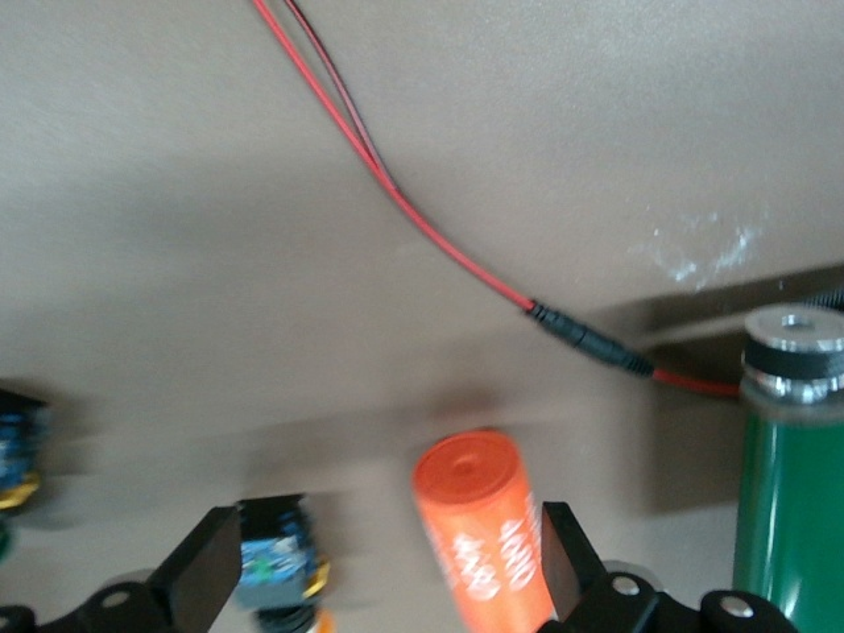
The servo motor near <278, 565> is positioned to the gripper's left.
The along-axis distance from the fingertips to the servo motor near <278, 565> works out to 0.05 metres.
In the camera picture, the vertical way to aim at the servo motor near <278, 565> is down.
